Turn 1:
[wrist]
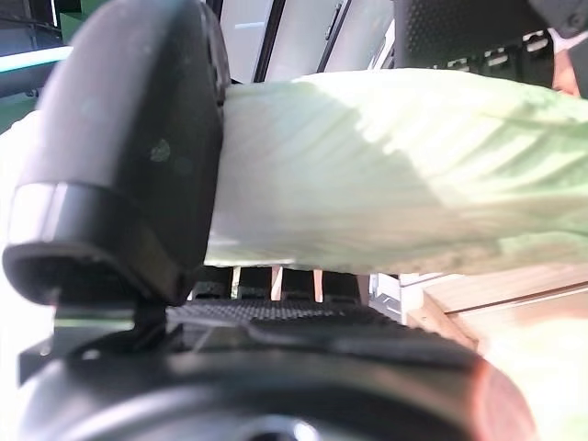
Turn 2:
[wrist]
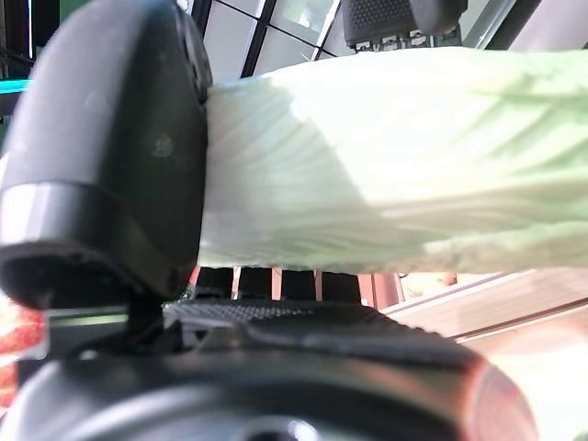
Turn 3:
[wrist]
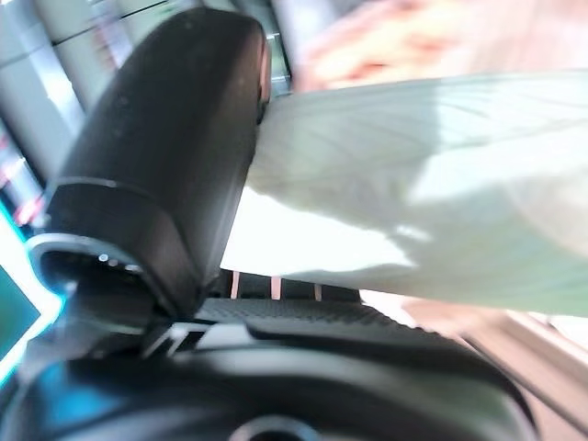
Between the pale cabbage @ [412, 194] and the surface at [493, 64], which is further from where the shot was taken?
The surface at [493, 64].
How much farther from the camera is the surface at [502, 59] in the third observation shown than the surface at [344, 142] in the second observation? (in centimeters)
15.7 cm.
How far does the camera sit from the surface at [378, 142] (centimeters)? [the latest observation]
8.8 cm.
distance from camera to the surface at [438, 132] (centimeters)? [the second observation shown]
8.1 cm.
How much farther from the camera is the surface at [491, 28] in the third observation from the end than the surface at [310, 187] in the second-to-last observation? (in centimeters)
7.0 cm.
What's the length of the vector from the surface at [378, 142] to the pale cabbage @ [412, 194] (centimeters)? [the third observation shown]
1.9 cm.
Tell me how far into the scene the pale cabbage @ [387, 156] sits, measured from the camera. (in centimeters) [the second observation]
8.3 cm.
